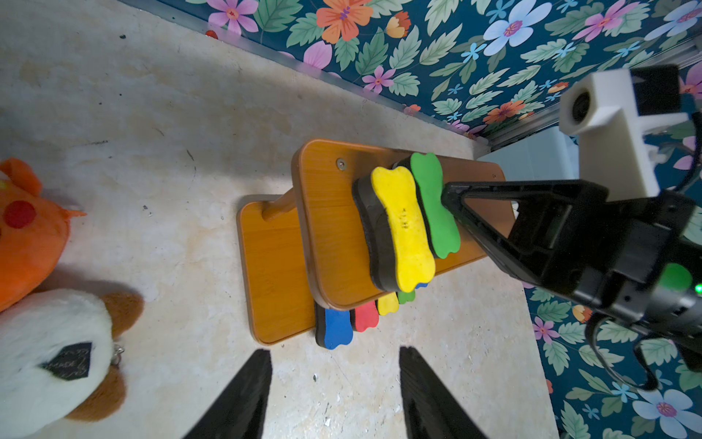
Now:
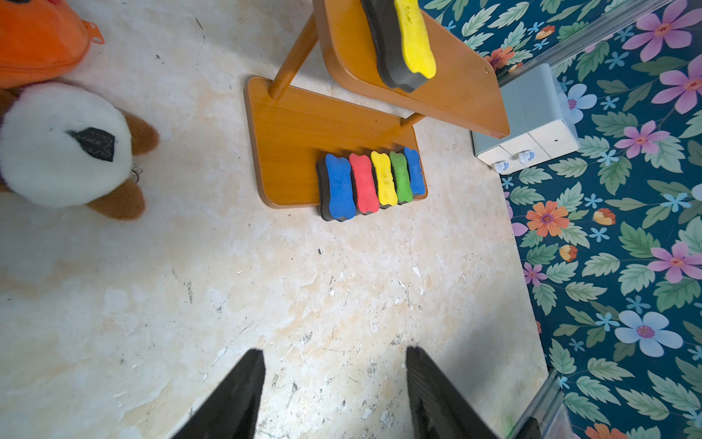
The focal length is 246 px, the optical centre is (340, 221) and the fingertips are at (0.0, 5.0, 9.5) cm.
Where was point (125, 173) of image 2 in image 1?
[103, 374]
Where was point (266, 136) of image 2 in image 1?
[259, 268]
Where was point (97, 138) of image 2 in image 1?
[71, 357]
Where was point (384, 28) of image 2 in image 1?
[378, 238]
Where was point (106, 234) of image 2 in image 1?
[84, 433]
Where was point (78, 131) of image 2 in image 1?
[49, 360]
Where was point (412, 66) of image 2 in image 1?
[405, 286]
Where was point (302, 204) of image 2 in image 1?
[296, 333]
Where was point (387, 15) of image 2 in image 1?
[380, 224]
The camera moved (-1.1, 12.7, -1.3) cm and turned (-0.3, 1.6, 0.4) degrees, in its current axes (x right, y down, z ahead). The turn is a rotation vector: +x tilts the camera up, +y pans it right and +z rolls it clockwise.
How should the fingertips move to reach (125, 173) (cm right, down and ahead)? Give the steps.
Match in image 1: (103, 374)
Lens distortion: small
With the camera's turn undone = (103, 374) rotated by (0.3, -1.6, -0.4) degrees = (91, 378)
Disparity in y = 378 - 173 = 205 px
Pixels from centre = 378 - 221 = 157 px
Depth = (focal length * move down - pixels from centre * move ahead) / disparity = (246 * 12.7 - 157 * (-1.3)) / 205 = (3124.2 - (-204.1)) / 205 = 3328.3 / 205 = 16.2 cm
Right of the camera: about -14.2 cm
Down from the camera: about -3.0 cm
Offset = (right, down, depth) - fingertips = (-14.2, -3.0, 16.2) - (0.0, 5.0, 9.5) = (-14.2, -8.0, 6.7) cm
If I closed now, would that point be between the fingertips? no
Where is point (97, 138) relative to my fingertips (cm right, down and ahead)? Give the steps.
Match in image 1: (71, 357)
Lens distortion: small
With the camera's turn undone = (71, 357) rotated by (0.3, -1.6, -0.4) degrees = (57, 362)
Disparity in y = 362 - 138 = 224 px
Pixels from centre = 362 - 221 = 141 px
Depth = (focal length * move down - pixels from centre * move ahead) / disparity = (246 * 12.7 - 141 * (-1.3)) / 224 = (3124.2 - (-183.3)) / 224 = 3307.5 / 224 = 14.8 cm
Right of the camera: about -14.7 cm
Down from the camera: about -4.7 cm
Offset = (right, down, depth) - fingertips = (-14.7, -4.7, 14.8) - (0.0, 5.0, 9.5) = (-14.7, -9.7, 5.3) cm
If I closed now, would that point be between the fingertips? no
